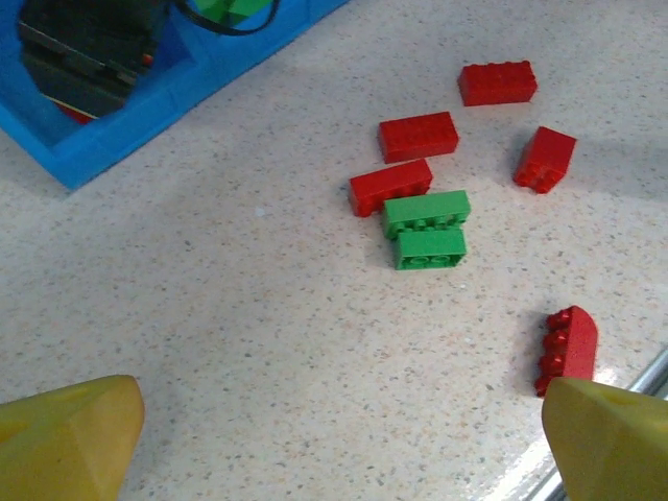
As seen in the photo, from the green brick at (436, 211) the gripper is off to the left.
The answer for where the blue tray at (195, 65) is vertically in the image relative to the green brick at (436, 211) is up.
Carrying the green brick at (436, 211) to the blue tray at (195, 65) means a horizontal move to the left in the frame.
